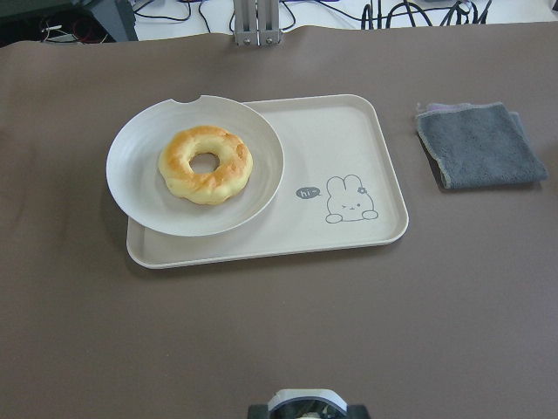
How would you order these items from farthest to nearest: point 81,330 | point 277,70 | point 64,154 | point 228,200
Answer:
point 277,70 > point 64,154 > point 228,200 > point 81,330

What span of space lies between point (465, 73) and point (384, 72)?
0.376ft

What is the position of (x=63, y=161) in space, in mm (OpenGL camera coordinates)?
(-268, 63, -501)

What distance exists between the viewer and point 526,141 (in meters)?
0.505

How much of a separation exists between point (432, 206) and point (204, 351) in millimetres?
297

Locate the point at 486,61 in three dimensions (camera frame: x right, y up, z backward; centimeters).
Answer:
(30.4, 22.0, -59.2)

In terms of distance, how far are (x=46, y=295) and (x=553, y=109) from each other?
66.1 centimetres

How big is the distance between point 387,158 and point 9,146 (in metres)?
0.475

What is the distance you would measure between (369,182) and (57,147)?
1.281ft

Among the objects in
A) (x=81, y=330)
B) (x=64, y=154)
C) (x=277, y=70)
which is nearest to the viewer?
(x=81, y=330)

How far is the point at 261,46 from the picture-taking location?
60.6cm

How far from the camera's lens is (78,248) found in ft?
1.451

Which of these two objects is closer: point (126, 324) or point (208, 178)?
point (126, 324)

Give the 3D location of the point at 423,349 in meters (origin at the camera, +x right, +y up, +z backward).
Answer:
(0.138, -0.132, -0.389)

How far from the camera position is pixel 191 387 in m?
0.372

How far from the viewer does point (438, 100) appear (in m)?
0.552

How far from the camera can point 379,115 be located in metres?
0.539

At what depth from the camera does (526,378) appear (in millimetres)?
375

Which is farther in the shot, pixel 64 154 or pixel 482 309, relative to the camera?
pixel 64 154

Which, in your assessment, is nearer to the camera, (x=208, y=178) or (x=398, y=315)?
(x=398, y=315)

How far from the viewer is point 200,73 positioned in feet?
1.899

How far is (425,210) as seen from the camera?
46.6 cm

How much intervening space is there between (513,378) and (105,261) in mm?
421
